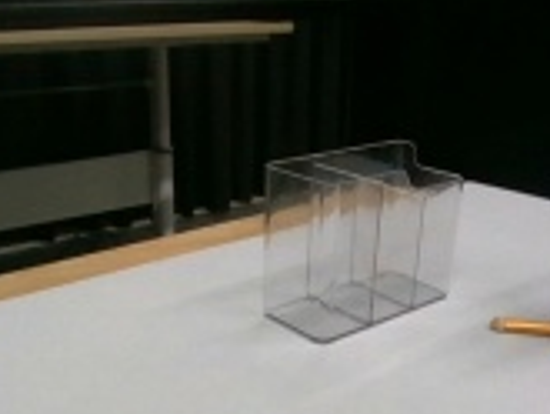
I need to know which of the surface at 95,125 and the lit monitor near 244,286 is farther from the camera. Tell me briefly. I don't see any lit monitor in this image.
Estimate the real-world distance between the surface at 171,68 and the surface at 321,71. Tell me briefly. Taking depth into account, the surface at 171,68 and the surface at 321,71 are 2.1 feet apart.
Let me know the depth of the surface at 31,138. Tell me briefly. In this image, the depth of the surface at 31,138 is roughly 6.9 feet.
